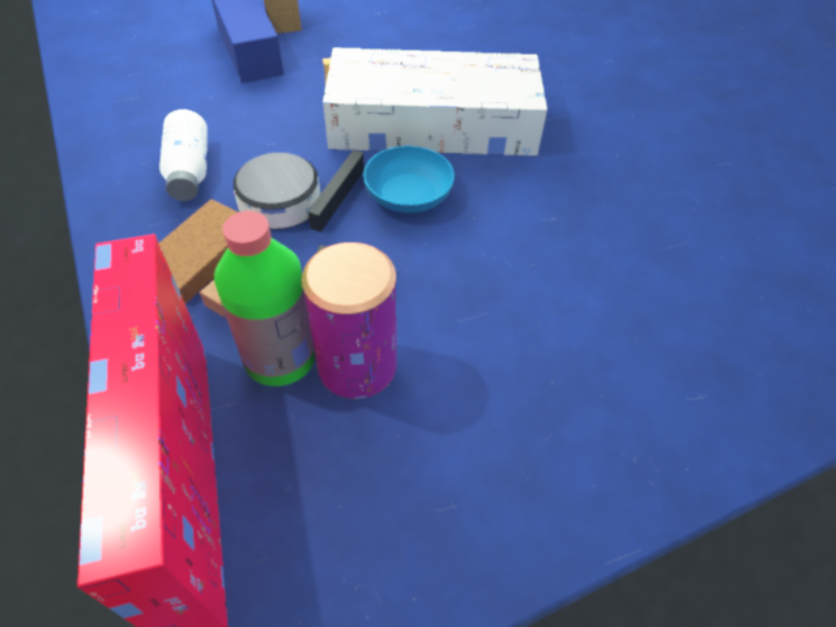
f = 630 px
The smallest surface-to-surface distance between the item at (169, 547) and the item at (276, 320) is 30 millimeters.
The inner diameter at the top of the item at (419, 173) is 91 millimeters.
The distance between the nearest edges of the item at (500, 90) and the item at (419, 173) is 26 millimeters.
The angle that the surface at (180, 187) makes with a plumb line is 0°.
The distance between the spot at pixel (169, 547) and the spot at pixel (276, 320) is 184 millimeters.
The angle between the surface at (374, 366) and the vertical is 0°.
